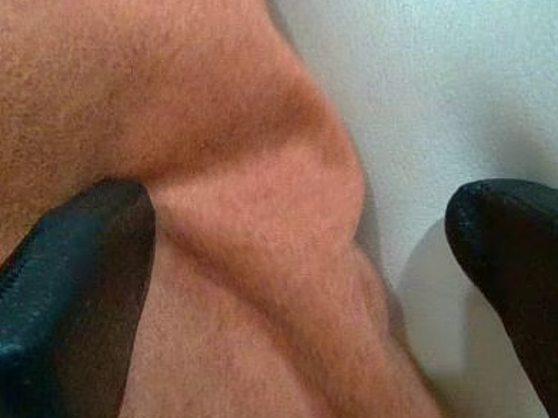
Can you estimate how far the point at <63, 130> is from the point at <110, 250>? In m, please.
I'd say 0.023 m.
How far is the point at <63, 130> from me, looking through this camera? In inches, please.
I'd say 3.5 in.
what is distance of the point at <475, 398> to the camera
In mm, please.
Roughly 116 mm.
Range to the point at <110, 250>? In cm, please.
That's 8.0 cm.
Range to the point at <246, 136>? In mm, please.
Approximately 108 mm.
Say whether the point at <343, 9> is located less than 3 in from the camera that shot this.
nope
